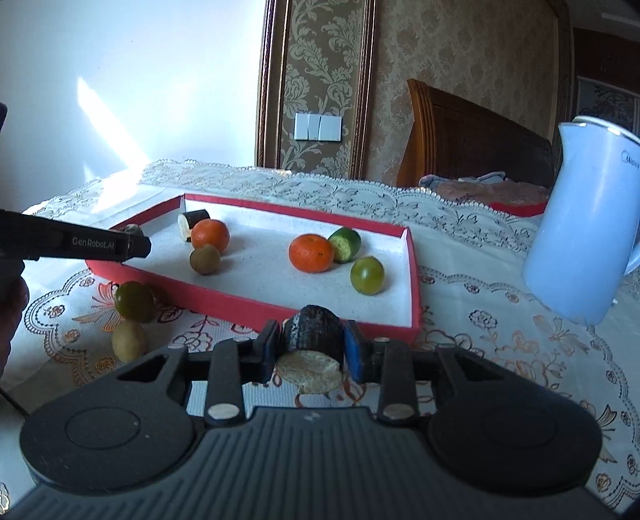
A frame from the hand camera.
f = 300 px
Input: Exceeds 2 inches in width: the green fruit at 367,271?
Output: Nope.
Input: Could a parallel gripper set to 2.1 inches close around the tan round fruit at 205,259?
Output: Yep.
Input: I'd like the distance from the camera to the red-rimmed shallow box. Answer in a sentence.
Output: In this image, the depth of the red-rimmed shallow box is roughly 10.7 inches.
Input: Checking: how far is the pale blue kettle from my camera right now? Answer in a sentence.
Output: In camera coordinates, the pale blue kettle has a depth of 10.1 inches.
